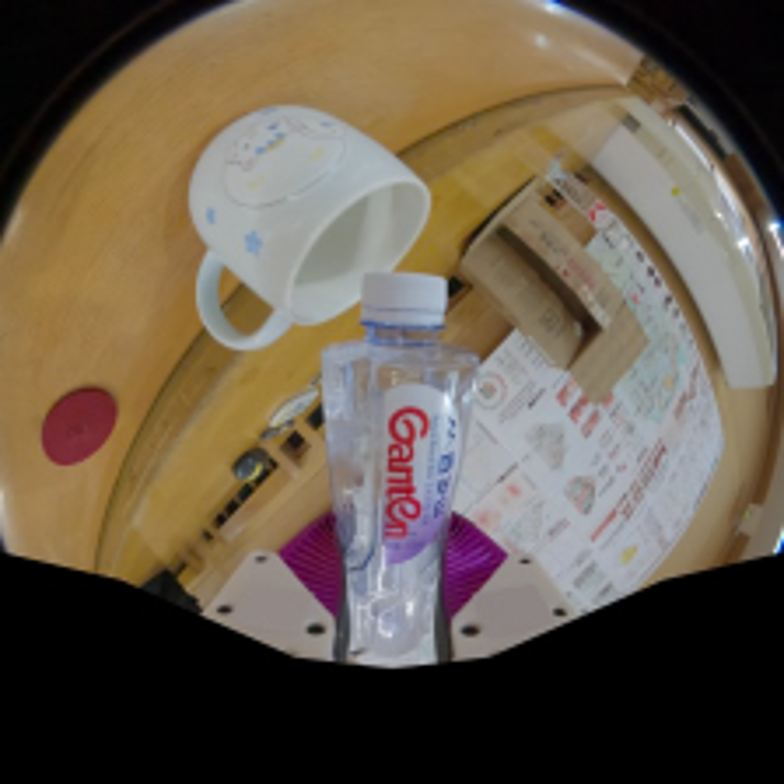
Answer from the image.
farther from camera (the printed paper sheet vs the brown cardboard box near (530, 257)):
the printed paper sheet
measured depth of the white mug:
76 mm
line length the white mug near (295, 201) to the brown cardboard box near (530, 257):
574 mm
